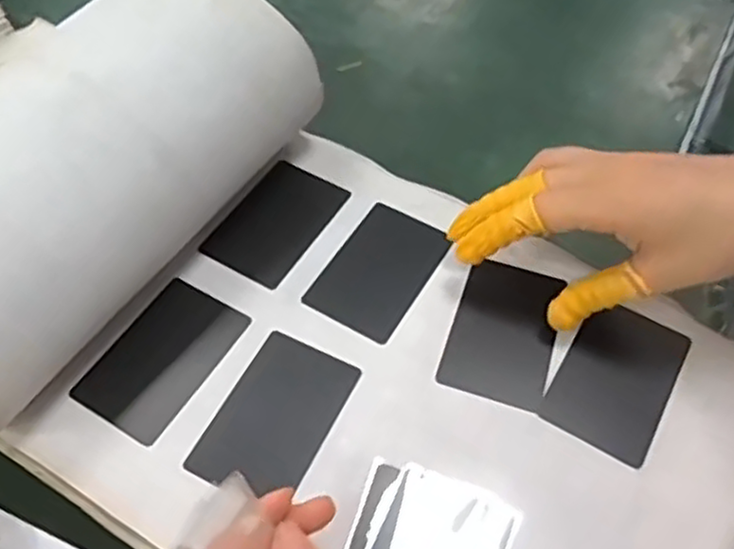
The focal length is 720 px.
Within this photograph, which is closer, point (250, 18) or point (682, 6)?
point (250, 18)

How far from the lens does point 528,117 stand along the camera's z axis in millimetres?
541

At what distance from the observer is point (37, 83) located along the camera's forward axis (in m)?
0.360

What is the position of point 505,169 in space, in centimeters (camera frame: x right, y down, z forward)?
(9.8, -7.4, 51.2)

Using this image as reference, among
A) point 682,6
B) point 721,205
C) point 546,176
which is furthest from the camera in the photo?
point 682,6

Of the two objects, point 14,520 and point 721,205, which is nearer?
point 721,205

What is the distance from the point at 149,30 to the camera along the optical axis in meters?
0.383

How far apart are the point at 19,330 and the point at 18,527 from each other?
11.6 centimetres

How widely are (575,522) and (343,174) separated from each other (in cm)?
23.7

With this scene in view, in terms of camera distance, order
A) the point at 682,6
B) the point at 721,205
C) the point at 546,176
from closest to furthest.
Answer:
the point at 721,205 < the point at 546,176 < the point at 682,6

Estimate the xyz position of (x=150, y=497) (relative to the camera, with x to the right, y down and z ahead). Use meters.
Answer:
(-0.100, 0.103, 0.332)

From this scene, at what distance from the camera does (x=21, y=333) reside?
0.313 m

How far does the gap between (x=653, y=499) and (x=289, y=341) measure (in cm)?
19.2

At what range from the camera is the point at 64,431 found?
346 mm

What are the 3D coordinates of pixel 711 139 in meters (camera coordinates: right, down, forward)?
(0.257, -0.101, 0.538)

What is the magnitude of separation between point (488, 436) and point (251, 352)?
12.9cm

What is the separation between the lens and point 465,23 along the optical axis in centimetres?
59.2

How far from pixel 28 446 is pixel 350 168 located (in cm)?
23.6

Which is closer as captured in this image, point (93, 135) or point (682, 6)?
point (93, 135)

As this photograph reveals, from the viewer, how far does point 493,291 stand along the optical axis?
401 mm

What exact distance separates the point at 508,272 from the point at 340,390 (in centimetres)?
11.9

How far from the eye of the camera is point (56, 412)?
0.350 m

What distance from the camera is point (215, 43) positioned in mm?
385
